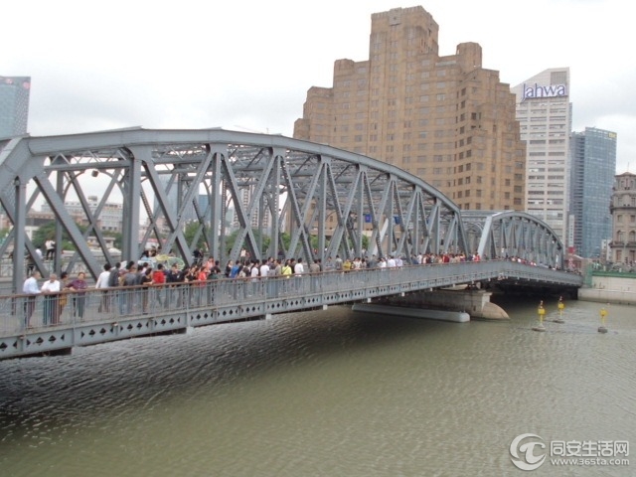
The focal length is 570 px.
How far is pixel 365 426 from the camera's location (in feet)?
52.0

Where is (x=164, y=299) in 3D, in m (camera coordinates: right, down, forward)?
(-4.11, 1.64, 15.34)

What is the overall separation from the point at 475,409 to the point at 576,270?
2332 inches

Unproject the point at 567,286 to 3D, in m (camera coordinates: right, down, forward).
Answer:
(25.70, 4.96, 58.91)

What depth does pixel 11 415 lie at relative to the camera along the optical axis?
1489 cm

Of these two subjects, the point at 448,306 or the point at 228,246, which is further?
the point at 228,246

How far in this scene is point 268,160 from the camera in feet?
74.4

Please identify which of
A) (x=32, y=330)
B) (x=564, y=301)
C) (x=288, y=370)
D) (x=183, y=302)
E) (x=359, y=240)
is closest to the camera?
(x=32, y=330)

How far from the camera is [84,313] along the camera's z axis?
13.2 meters

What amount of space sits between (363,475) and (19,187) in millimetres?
10129

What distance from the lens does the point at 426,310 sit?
38.5 m

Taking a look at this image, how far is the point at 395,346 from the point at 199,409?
13911 millimetres

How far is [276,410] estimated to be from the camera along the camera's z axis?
16.7 m

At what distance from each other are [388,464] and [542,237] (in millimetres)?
56280

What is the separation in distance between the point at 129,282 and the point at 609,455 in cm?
1295

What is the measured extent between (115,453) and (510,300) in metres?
48.0

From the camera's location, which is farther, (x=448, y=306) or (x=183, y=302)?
(x=448, y=306)

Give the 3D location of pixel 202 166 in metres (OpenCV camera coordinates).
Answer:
(-3.83, -2.38, 18.95)

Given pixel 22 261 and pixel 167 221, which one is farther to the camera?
pixel 167 221

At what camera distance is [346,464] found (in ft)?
43.4

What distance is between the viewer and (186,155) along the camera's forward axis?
22828mm

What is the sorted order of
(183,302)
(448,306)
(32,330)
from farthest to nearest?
1. (448,306)
2. (183,302)
3. (32,330)

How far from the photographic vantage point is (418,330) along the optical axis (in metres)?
33.5
